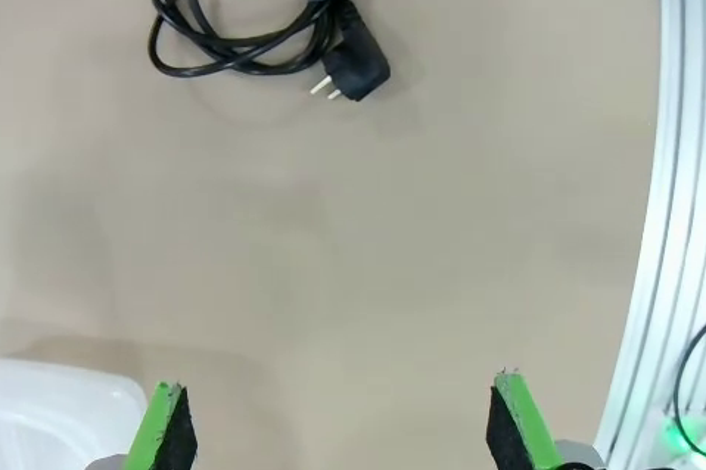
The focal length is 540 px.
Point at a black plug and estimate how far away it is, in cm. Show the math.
Location: (354, 65)
Edges: (333, 49), (389, 68)
Apparent size = sqrt((389 - 333)^2 + (68 - 49)^2) = 59 px
Actual size: about 3.5 cm
Depth = focal length * actual size / apparent size = 540 * 3.5 / 59 = 32.0 cm
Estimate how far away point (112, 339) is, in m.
0.385
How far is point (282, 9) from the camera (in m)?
0.326
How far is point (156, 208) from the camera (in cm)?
36.0
